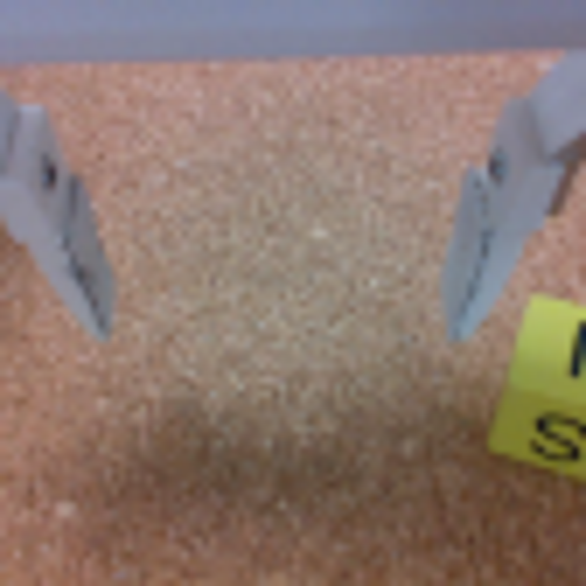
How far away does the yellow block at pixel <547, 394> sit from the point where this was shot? 192mm.
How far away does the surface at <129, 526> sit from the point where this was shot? 208mm.
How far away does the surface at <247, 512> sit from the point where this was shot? 209mm.
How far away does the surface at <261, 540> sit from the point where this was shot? 203mm.
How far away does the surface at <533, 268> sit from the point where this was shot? 265mm.
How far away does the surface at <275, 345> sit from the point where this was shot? 245mm.
